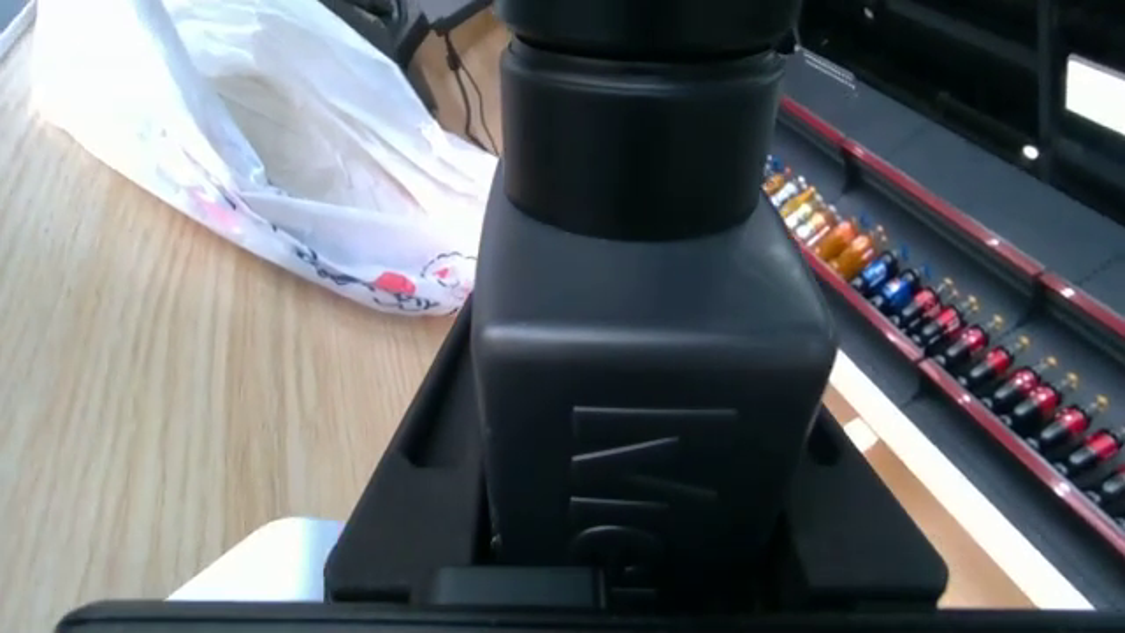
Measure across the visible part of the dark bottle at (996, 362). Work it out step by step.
True span ≈ 28.3 cm
Edge pixels: (965, 387), (1027, 338)
Span in the image = √((1027 − 965)² + (387 − 338)²) = 79 px
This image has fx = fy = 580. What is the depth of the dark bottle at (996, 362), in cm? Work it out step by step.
Depth = focal length × true span ÷ span in the image = 580 × 28.3 ÷ 79 = 207.8 cm
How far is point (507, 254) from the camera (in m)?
0.067
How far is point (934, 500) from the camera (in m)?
0.332
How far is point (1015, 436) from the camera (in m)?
1.871
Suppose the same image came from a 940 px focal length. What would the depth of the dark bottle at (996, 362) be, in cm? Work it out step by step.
Depth = focal length × true span ÷ span in the image = 940 × 28.3 ÷ 79 = 336.7 cm
